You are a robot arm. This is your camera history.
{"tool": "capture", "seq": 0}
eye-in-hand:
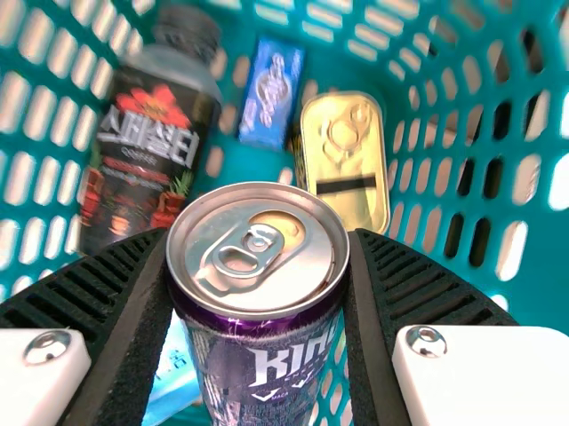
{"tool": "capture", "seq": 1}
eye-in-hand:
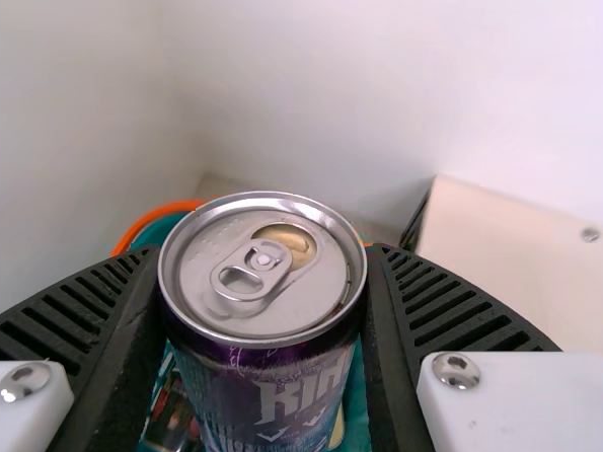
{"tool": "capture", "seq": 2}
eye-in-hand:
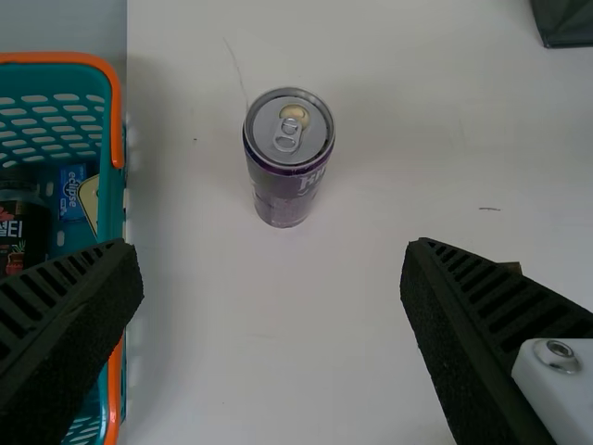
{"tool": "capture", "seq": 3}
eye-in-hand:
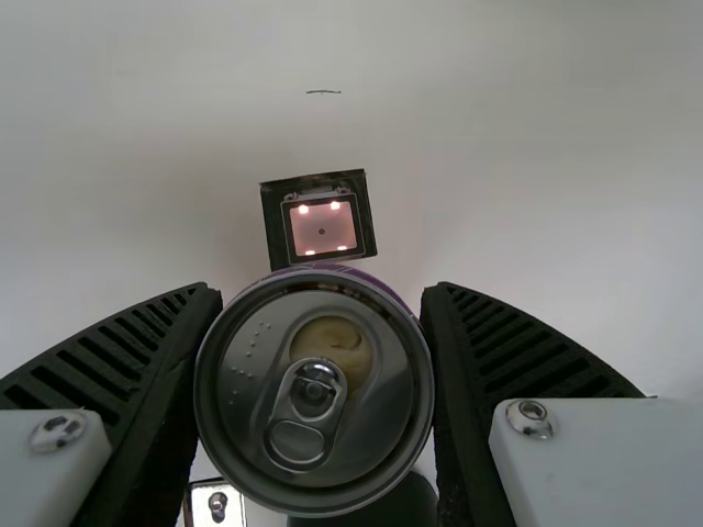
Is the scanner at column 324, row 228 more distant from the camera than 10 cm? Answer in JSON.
{"result": true}

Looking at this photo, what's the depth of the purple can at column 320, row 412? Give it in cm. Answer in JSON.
{"result_cm": 9.8}

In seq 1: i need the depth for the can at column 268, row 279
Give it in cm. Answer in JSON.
{"result_cm": 10.5}

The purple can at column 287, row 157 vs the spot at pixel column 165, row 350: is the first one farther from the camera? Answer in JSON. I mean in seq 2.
{"result": false}

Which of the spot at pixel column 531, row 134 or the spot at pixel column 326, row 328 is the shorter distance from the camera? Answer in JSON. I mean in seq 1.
{"result": "spot at pixel column 326, row 328"}

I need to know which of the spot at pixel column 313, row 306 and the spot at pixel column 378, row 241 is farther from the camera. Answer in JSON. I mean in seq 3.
{"result": "spot at pixel column 378, row 241"}

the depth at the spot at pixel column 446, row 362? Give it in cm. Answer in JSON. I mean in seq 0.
{"result_cm": 6.2}

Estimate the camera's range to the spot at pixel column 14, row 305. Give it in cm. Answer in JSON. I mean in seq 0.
{"result_cm": 7.9}

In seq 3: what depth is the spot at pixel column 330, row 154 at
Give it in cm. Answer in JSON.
{"result_cm": 28.7}

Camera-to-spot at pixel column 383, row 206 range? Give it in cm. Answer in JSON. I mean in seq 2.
{"result_cm": 36.5}

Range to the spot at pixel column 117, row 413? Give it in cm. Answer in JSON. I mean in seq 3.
{"result_cm": 7.7}

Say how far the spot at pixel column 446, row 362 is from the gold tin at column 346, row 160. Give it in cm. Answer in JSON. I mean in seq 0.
{"result_cm": 18.1}

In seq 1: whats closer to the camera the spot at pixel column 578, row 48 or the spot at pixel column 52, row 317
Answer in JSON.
{"result": "spot at pixel column 52, row 317"}

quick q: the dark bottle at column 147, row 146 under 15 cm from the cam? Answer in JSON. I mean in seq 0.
{"result": false}

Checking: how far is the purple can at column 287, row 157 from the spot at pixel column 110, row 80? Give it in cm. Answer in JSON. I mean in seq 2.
{"result_cm": 21.0}

